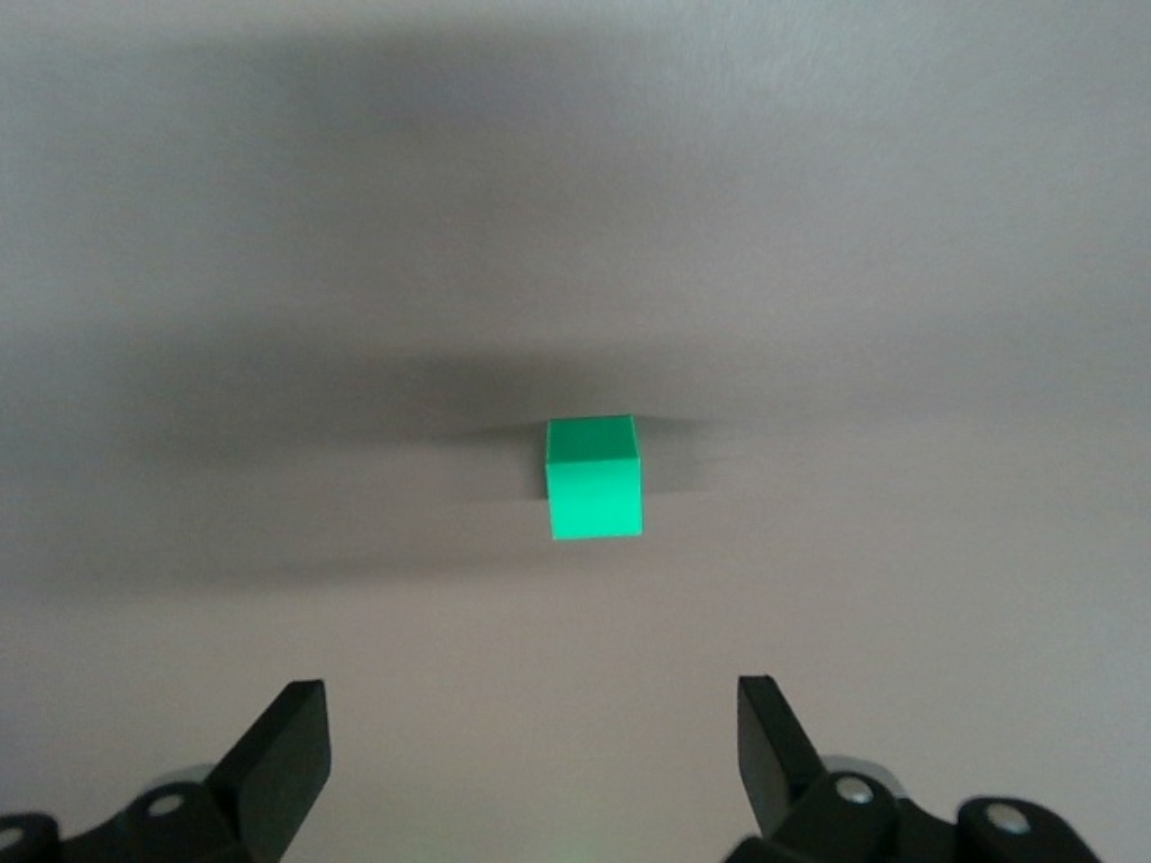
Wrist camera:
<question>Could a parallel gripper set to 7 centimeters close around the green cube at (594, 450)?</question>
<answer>Yes.</answer>
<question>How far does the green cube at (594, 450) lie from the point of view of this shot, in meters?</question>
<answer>0.251 meters.</answer>
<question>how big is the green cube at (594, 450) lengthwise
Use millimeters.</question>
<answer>46 millimeters.</answer>
